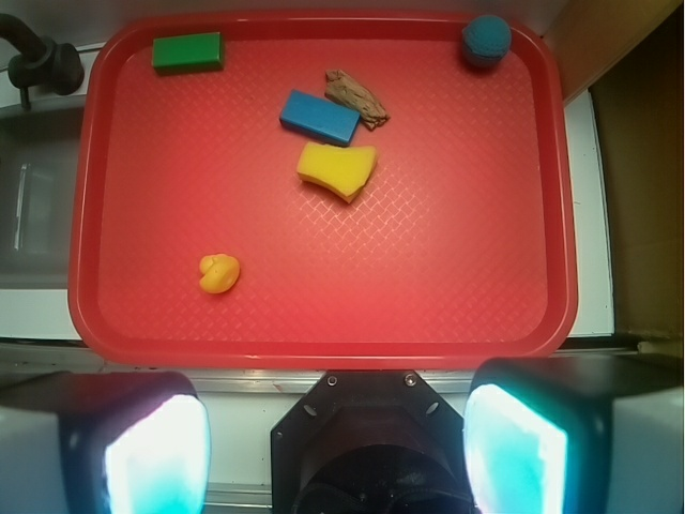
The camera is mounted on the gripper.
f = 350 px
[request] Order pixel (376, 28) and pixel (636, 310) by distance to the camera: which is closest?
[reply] pixel (636, 310)
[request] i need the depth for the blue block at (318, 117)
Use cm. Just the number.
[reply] 28.7
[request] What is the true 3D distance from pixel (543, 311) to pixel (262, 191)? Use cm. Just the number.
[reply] 25.2
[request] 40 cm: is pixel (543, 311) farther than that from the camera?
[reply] No.
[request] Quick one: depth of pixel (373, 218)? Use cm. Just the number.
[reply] 29.1
